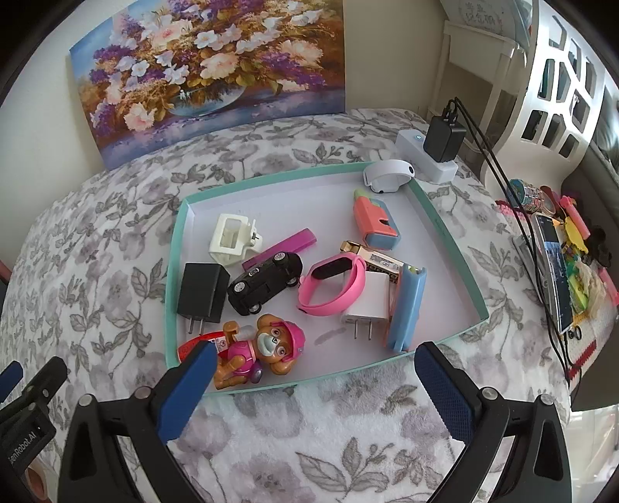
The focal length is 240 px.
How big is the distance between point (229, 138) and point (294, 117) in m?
0.144

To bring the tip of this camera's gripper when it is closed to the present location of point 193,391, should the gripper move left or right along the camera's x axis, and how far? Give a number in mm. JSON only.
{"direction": "left", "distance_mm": 50}

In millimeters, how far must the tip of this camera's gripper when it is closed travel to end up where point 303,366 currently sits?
80

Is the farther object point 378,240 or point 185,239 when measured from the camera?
point 185,239

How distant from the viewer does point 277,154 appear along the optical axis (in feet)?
1.129

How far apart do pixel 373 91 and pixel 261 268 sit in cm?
53.6

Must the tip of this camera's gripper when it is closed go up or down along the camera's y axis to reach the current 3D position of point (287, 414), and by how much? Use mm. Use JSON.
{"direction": "down", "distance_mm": 84}

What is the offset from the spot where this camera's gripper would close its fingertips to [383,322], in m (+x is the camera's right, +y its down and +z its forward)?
(0.058, 0.006, 0.063)

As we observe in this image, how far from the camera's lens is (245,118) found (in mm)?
401

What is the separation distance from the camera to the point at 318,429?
0.550ft

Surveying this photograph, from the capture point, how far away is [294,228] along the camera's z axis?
0.266 metres

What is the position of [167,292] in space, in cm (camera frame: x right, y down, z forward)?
(-14.2, 2.0, 19.9)

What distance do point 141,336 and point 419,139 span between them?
0.485 meters

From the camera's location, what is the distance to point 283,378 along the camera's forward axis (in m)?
0.190

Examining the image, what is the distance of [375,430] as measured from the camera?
165 millimetres

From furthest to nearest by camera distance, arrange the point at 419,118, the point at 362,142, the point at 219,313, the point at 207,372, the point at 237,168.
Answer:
the point at 419,118 → the point at 362,142 → the point at 237,168 → the point at 219,313 → the point at 207,372

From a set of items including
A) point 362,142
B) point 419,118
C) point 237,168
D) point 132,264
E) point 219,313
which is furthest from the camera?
point 419,118

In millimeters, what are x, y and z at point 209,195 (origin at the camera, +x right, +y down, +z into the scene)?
(-133, -97, 270)

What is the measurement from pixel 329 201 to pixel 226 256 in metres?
0.143

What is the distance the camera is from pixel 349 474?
0.477 ft

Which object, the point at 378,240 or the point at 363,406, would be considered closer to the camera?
the point at 363,406

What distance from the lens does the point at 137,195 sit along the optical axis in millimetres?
322

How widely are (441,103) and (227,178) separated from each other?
572 millimetres

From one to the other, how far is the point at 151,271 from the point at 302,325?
0.200 meters

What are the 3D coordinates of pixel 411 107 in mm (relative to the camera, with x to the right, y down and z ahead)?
(262, -442, 484)

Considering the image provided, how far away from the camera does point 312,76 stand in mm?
350

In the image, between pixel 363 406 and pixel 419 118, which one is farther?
pixel 419 118
